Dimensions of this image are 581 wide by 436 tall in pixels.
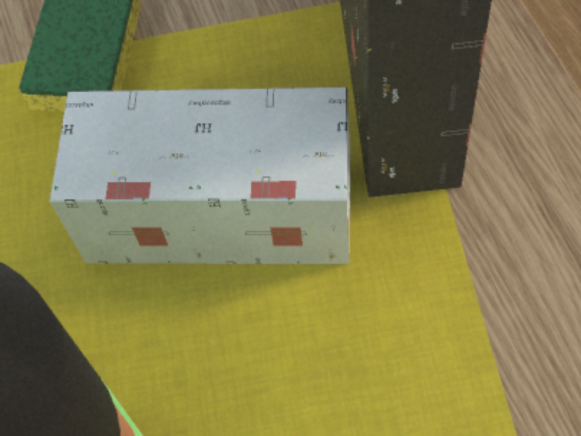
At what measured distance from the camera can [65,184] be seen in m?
0.50

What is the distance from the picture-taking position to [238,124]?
511 millimetres

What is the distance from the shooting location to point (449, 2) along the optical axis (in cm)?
42.4

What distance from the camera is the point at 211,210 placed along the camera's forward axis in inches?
19.73

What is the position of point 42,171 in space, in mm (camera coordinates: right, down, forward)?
(-148, -28, 595)

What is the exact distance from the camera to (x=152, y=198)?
494 millimetres

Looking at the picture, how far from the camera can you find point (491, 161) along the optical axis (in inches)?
22.74

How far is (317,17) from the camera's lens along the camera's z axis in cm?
63.3

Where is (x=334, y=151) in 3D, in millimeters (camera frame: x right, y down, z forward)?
(22, -33, 500)

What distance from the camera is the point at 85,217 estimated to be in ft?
1.68

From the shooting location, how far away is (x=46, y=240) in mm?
573
